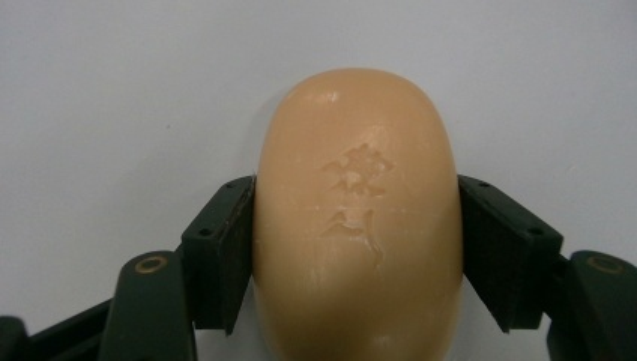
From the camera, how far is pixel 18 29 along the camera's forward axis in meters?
0.131

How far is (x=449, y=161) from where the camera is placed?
8.4cm

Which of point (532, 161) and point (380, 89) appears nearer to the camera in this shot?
point (380, 89)

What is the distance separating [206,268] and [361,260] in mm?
32

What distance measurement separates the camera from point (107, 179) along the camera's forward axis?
11.3 centimetres

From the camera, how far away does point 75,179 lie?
113 millimetres

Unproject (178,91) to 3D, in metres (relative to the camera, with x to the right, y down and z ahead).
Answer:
(-0.053, -0.034, 0.122)

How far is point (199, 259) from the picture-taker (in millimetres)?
66

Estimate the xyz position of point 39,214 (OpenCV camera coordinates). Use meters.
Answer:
(-0.095, 0.011, 0.110)

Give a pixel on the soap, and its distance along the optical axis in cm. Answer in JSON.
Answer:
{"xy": [358, 218], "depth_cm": 7.3}

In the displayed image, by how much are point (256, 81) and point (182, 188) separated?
0.047 m

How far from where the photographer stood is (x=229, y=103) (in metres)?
0.120

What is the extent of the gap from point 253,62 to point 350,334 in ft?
0.332

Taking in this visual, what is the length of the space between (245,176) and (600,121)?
0.126 meters

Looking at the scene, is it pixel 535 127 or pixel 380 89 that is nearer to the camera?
pixel 380 89

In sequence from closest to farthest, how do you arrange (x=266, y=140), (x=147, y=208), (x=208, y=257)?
(x=208, y=257) < (x=266, y=140) < (x=147, y=208)

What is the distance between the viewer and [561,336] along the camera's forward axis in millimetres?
64

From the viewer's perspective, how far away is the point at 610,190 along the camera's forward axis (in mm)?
109
